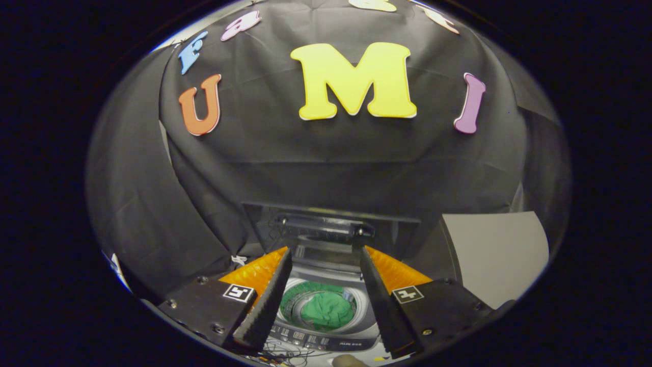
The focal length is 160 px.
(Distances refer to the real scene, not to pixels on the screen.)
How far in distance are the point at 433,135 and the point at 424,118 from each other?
0.077 metres

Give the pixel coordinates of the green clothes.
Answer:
[328,309]

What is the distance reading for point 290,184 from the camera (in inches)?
24.78

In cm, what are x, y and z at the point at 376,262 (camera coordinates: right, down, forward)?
(3.8, 7.3, 11.7)

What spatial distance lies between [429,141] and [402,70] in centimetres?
28.7

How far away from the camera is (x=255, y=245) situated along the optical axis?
0.996 meters

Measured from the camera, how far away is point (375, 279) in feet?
0.293

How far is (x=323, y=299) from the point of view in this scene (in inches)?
22.81

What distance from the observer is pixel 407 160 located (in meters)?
0.510

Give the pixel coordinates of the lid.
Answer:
(326, 229)

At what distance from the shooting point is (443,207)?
1.964 ft

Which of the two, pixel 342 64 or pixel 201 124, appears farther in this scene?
pixel 201 124

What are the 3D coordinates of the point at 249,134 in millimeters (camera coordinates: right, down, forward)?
(-299, -211, 525)

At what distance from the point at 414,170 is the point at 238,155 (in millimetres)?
681

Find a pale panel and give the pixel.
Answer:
(496, 252)

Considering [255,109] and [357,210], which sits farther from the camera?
[357,210]

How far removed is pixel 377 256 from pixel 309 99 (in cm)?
49.0

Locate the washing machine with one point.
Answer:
(326, 340)

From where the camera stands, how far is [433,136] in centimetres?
44.4

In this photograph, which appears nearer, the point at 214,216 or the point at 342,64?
the point at 342,64

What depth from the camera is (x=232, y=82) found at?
0.403 meters
